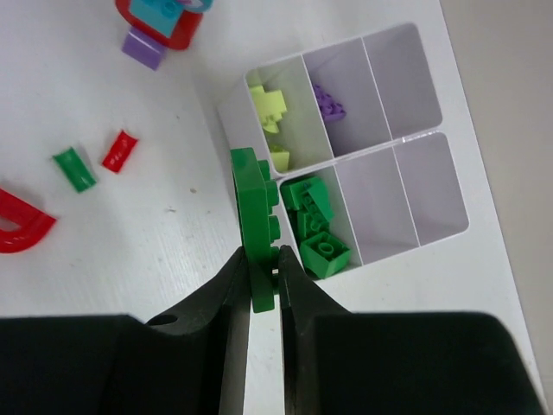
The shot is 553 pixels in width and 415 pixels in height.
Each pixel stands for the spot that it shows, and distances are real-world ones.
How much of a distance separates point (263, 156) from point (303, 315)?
0.738ft

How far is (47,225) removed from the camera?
0.256 metres

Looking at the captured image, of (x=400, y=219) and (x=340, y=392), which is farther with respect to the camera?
(x=400, y=219)

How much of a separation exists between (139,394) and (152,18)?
0.276 metres

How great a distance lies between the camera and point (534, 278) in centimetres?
55.5

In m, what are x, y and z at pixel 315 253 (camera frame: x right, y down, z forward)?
(0.031, 0.036, 0.282)

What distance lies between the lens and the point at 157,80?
313 mm

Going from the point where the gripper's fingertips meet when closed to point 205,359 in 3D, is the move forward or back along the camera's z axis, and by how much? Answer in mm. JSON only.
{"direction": "back", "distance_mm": 97}

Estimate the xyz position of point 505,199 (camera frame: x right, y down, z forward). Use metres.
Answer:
(0.373, -0.017, 0.555)

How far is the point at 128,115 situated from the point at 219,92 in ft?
0.303

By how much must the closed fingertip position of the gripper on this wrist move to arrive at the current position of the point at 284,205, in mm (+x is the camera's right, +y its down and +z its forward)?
(11, -23, 153)

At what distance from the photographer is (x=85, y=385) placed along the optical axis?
30 mm

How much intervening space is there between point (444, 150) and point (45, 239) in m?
0.340

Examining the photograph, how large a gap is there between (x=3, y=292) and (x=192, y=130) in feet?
0.644

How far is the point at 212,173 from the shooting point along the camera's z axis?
0.332 m

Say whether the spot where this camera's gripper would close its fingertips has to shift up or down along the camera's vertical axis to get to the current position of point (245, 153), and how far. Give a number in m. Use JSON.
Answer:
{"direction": "up", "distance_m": 0.041}

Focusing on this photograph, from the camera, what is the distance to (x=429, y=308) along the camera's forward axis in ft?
1.538

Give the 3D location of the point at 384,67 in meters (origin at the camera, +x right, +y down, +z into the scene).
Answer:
(0.103, -0.138, 0.330)

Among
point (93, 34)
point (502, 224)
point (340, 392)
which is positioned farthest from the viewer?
point (502, 224)

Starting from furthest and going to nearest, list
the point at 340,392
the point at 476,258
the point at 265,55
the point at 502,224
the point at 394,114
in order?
1. the point at 502,224
2. the point at 476,258
3. the point at 265,55
4. the point at 394,114
5. the point at 340,392

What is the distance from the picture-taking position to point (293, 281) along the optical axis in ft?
0.328

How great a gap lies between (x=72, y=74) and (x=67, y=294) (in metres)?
0.178

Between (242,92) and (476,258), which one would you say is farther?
(476,258)

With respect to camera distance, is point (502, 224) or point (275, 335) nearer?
point (275, 335)

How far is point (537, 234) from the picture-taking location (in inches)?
20.89

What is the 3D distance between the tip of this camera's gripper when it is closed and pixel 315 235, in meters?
0.158

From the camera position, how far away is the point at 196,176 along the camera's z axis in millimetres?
323
